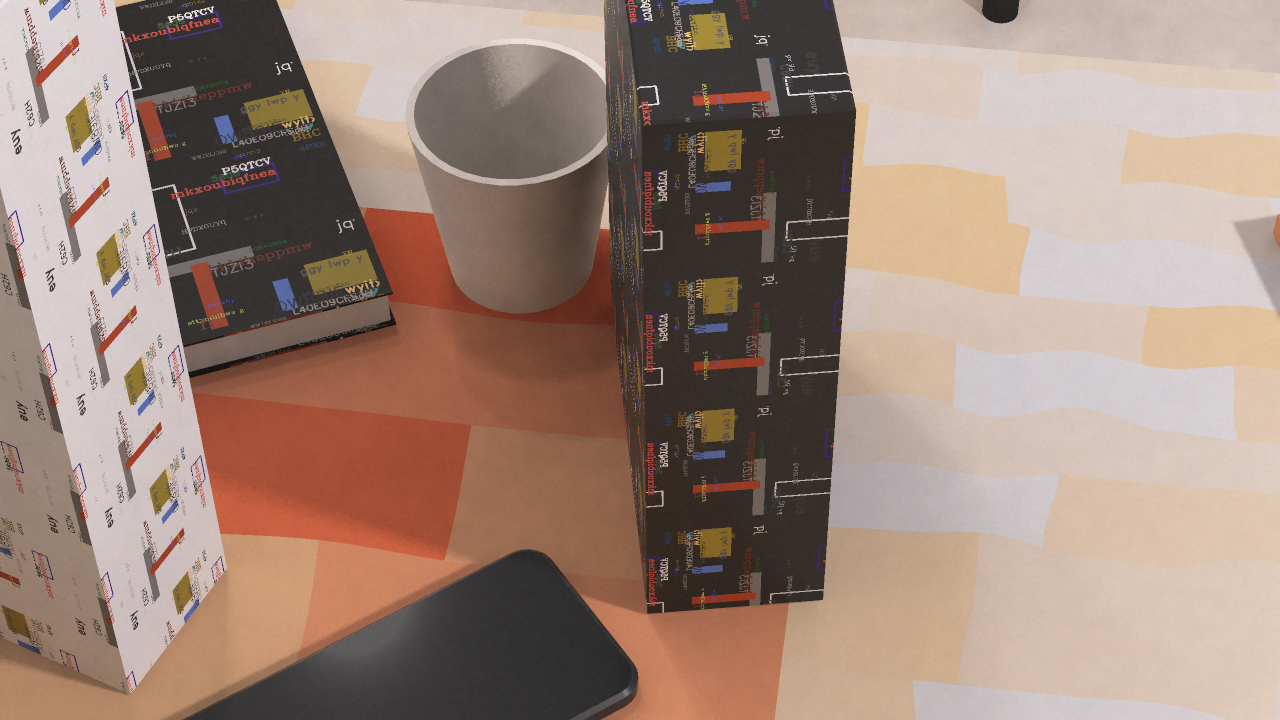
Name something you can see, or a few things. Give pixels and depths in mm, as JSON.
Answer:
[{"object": "cup", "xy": [514, 136], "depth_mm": 998}]

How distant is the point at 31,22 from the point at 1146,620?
1.364ft

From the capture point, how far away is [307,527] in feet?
3.029

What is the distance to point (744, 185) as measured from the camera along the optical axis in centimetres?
75.4

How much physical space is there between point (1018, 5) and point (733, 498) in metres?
1.331

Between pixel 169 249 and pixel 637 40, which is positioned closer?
pixel 637 40

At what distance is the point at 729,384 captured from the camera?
2.674ft

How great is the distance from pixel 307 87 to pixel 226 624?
24.3 cm

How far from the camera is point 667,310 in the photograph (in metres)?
0.789

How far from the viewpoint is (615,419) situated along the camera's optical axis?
37.57 inches

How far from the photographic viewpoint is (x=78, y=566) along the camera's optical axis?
2.731 ft

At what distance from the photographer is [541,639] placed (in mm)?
881

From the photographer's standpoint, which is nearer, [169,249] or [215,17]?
[169,249]

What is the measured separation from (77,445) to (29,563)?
7.3 centimetres

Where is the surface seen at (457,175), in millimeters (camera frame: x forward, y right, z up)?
(928, -62, 63)

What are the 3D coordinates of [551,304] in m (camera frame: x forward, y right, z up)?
(0.988, -0.032, 0.020)

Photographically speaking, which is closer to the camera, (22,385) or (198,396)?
(22,385)

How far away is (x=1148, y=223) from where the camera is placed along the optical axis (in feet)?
3.336
